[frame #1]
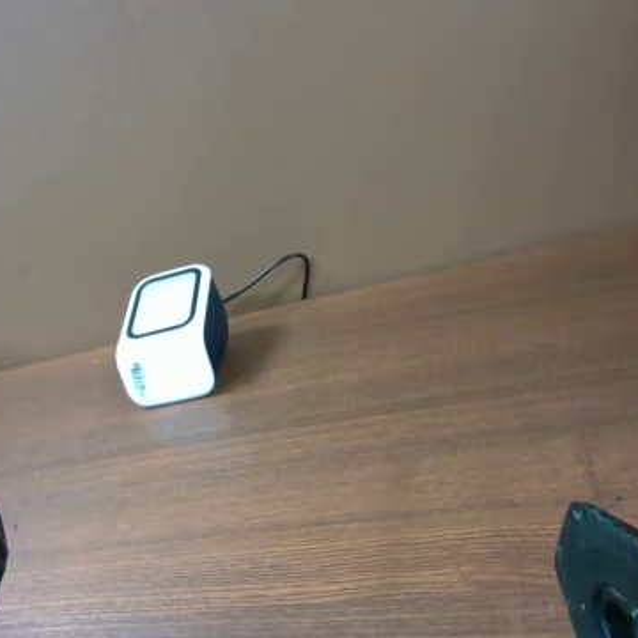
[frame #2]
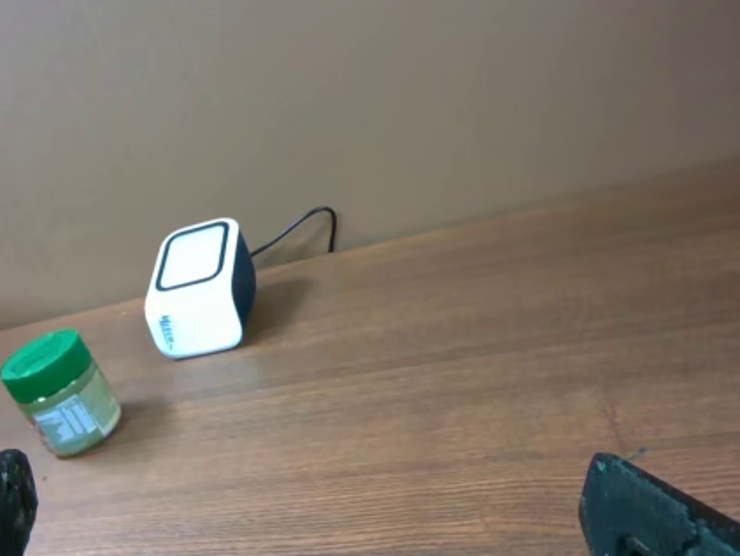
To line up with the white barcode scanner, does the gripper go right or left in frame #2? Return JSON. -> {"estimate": "left"}
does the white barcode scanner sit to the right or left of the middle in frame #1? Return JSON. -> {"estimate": "left"}
